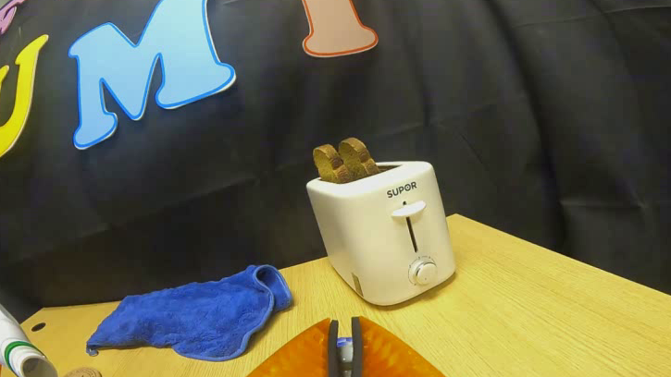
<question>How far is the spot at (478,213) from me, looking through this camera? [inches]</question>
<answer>about 22.2 inches</answer>
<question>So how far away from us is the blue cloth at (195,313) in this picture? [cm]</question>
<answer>about 34.8 centimetres</answer>
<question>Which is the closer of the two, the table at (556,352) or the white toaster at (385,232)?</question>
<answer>the table</answer>
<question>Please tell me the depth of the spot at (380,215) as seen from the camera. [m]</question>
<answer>about 0.289 metres</answer>
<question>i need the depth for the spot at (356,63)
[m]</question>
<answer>about 0.542 metres</answer>
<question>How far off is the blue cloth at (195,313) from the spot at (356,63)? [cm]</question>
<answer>about 57.5 centimetres</answer>
